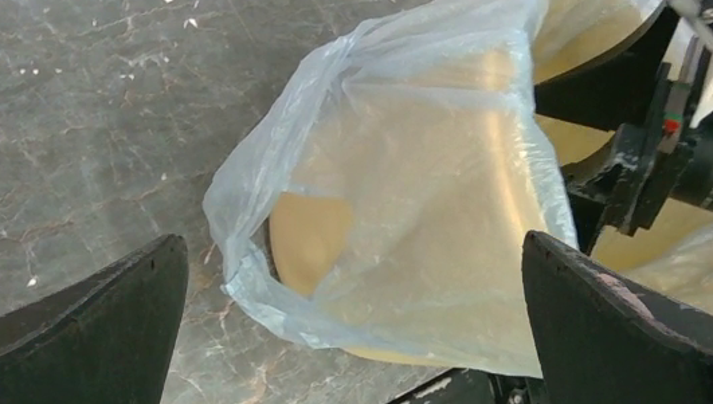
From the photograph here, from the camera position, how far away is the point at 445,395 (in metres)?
0.526

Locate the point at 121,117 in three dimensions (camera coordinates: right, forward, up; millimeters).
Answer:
(-160, 392, 58)

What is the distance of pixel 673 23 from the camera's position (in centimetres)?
30.1

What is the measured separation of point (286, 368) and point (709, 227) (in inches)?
11.62

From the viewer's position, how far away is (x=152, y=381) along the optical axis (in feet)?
0.410

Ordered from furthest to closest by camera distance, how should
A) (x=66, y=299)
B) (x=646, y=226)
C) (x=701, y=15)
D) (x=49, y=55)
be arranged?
(x=49, y=55)
(x=646, y=226)
(x=701, y=15)
(x=66, y=299)

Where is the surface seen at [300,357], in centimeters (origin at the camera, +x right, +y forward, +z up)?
(-4.2, 44.2, -11.7)

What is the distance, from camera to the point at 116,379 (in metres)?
0.107

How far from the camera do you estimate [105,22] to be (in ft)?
1.307

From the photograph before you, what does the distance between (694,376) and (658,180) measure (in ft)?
0.726

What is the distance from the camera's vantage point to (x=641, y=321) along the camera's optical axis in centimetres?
8.9

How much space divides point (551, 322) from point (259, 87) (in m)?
0.383

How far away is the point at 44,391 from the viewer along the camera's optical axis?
0.083 m

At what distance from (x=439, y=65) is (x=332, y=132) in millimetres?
70

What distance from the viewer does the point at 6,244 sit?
1.097ft

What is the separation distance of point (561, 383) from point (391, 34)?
0.202 meters

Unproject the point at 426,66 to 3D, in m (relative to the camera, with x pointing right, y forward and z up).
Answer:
(0.031, 0.259, 0.061)

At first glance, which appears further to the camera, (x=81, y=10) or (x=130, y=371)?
(x=81, y=10)

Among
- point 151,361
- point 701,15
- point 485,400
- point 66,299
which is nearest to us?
point 66,299

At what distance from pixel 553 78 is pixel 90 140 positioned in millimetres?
300

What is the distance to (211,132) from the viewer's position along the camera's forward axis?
433mm

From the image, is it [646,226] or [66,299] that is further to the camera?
[646,226]

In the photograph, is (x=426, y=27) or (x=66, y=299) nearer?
(x=66, y=299)
